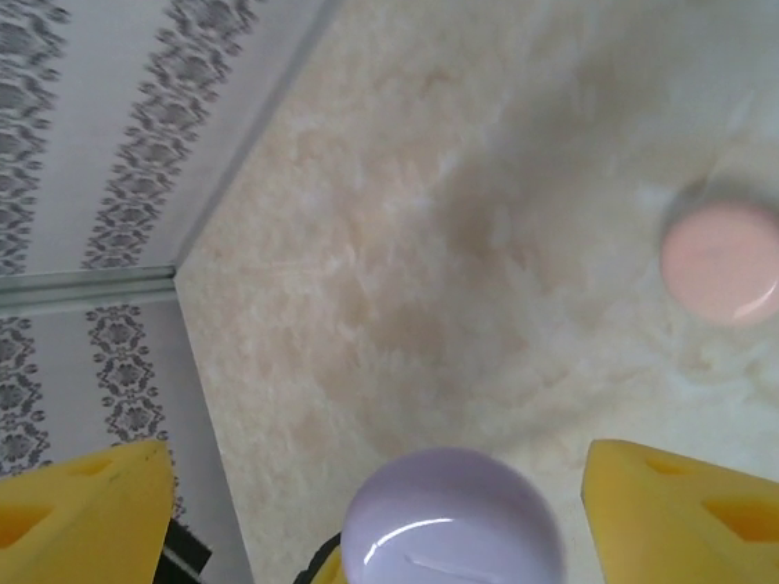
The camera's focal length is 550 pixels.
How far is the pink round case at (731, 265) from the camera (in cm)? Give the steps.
Real size ≈ 5.0 cm
Edge pixels: (731, 198), (731, 325)
Apparent size = 325 - 198 = 127 px
Distance = focal length · real size / apparent size = 550 · 5.0 / 127 = 21.7 cm
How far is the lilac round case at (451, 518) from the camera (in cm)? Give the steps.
Real size ≈ 4.5 cm
Edge pixels: (345, 518), (552, 518)
Apparent size = 552 - 345 = 207 px
Distance = focal length · real size / apparent size = 550 · 4.5 / 207 = 12.0 cm
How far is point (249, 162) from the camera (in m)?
0.546
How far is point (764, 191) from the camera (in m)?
0.215
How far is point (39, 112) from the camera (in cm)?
45.6
